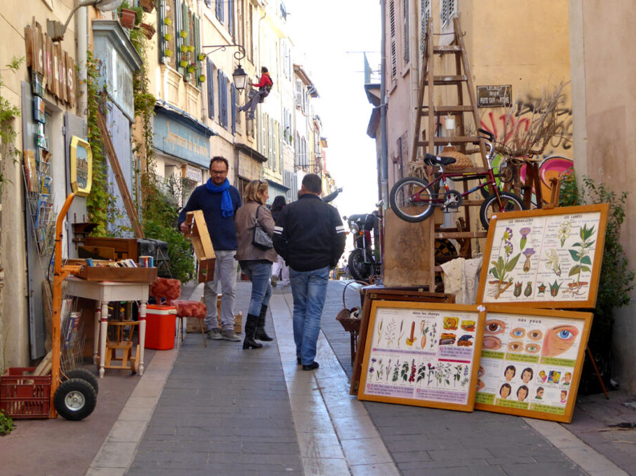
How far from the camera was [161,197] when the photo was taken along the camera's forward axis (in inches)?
634

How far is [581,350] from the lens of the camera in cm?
592

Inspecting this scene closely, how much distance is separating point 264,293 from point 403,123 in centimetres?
981

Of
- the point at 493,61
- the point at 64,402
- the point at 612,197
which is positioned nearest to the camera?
the point at 64,402

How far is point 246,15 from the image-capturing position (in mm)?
30242

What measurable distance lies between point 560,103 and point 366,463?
785cm

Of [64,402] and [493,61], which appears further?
[493,61]

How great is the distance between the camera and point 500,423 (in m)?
5.84

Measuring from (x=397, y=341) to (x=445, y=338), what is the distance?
0.40 m

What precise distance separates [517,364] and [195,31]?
16959 mm

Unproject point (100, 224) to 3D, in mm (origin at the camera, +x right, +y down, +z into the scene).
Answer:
(-2688, -173, 10598)

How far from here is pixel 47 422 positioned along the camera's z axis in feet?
18.6

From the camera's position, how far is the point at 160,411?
6145 mm

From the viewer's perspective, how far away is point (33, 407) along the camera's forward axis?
5735 millimetres

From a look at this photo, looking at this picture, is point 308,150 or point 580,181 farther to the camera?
point 308,150

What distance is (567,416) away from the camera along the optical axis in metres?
5.78

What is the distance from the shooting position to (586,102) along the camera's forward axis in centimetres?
753

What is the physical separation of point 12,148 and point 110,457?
2846mm

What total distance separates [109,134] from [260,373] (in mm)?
4814

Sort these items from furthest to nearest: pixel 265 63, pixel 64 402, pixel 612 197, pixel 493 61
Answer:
1. pixel 265 63
2. pixel 493 61
3. pixel 612 197
4. pixel 64 402

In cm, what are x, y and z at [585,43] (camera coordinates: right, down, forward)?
(233, -170, 751)

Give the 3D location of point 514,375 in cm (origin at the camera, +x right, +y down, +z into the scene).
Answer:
(141, 99, 616)

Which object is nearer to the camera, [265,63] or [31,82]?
[31,82]
